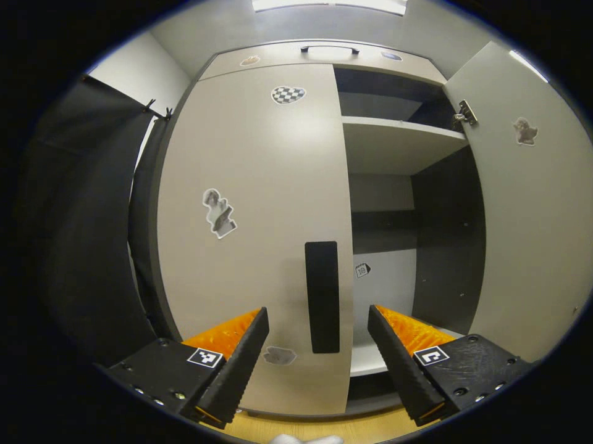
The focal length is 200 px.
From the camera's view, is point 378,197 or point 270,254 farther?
point 378,197

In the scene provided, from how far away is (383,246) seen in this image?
46.5cm

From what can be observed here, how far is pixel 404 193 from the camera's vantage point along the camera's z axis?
18.40 inches

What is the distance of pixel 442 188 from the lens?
0.33 metres

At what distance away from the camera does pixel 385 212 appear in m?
0.47

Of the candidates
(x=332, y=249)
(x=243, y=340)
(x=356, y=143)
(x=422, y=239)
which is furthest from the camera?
(x=422, y=239)

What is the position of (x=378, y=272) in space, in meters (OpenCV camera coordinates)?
(0.207, 0.150, 0.460)

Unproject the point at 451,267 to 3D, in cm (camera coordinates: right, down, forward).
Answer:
(31.8, 11.0, 30.8)

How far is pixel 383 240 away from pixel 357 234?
0.07 m

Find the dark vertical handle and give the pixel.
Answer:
(322, 296)

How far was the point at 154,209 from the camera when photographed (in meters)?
0.22

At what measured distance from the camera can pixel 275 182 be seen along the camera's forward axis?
0.720 feet

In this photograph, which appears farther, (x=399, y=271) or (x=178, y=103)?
(x=399, y=271)

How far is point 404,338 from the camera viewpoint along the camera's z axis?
8.2 centimetres

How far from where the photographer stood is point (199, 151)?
0.737 feet

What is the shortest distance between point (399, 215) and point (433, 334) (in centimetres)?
44.5

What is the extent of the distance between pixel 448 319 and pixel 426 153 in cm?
41.3

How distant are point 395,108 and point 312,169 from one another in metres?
0.35
